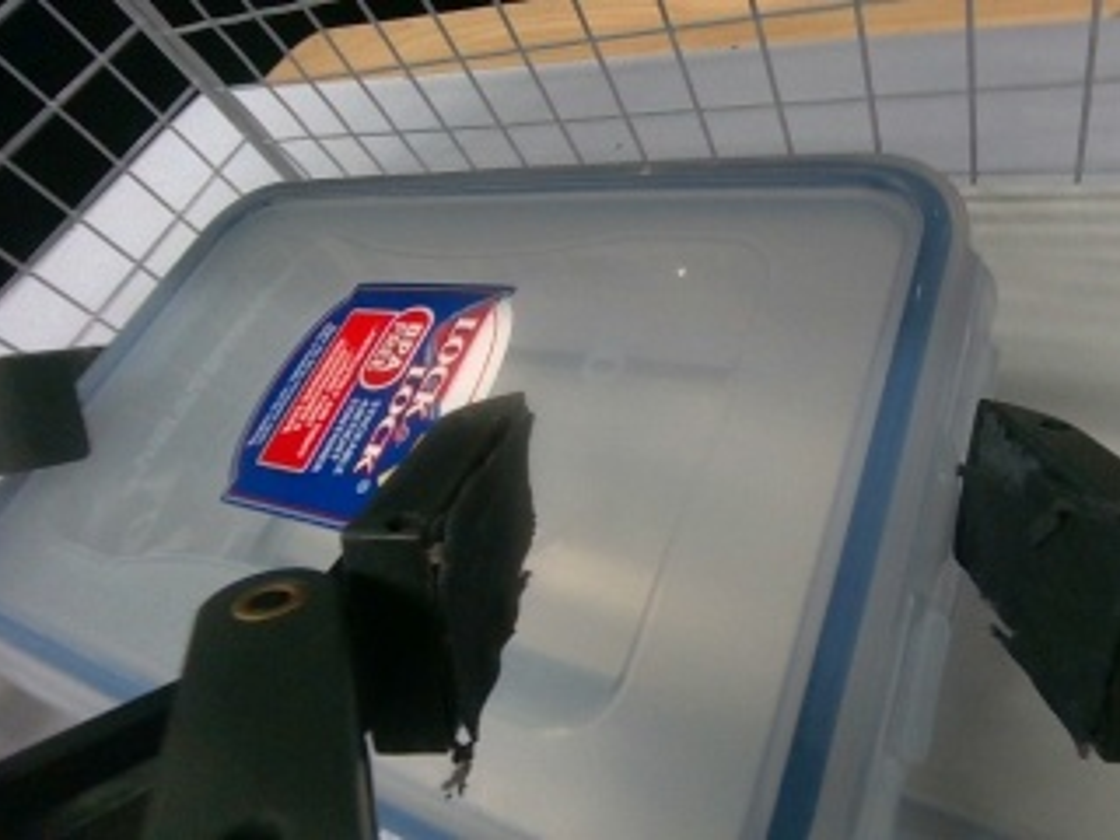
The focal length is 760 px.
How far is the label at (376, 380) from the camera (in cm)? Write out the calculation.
Actual size ≈ 6.4 cm
Endpoints: (246, 505), (479, 283)
Apparent size = √((479 - 246)² + (505 - 283)²) = 322 px
Depth = focal length · actual size / apparent size = 760 · 6.4 / 322 = 15.1 cm
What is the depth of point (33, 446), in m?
0.154
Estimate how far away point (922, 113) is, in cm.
23.6
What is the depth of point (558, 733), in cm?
11.0
